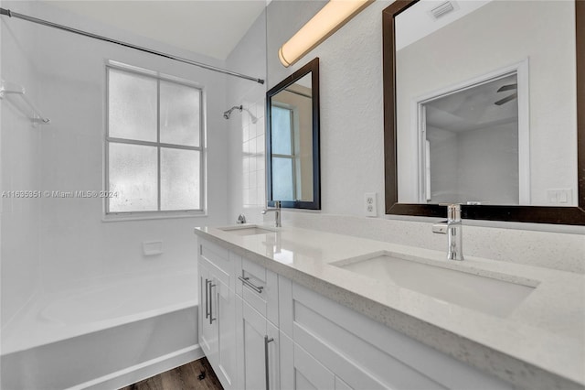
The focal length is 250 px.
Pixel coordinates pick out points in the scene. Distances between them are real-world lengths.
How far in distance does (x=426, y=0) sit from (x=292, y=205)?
1203mm

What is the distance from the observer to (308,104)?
1.55 meters

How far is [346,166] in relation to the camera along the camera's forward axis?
1.31 m

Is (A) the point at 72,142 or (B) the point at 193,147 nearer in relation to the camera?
(A) the point at 72,142

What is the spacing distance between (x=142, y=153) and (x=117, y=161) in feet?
0.71

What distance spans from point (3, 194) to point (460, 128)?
2.33m

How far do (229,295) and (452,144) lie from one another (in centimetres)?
109

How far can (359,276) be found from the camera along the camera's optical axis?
2.02 feet

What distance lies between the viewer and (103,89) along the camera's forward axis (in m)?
2.21

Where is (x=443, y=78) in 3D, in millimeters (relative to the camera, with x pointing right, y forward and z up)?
(550, 923, 423)

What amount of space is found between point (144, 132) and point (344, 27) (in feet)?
6.76

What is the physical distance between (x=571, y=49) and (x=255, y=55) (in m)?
2.04

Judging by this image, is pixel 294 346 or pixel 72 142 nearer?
pixel 294 346

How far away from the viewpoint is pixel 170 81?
258 cm

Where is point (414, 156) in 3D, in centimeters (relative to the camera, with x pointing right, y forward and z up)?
(49, 102, 16)

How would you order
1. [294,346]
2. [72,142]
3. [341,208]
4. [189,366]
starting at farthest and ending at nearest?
1. [72,142]
2. [189,366]
3. [341,208]
4. [294,346]

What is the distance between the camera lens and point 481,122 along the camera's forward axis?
829 millimetres

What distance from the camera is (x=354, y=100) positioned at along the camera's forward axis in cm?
126

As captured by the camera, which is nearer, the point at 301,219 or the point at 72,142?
the point at 301,219

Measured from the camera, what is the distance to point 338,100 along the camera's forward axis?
135 cm

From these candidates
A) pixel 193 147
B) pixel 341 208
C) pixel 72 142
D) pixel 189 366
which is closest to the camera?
pixel 341 208

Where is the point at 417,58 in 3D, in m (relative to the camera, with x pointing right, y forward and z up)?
(0.49, 1.00, 0.54)

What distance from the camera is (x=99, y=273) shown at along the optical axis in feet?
7.05
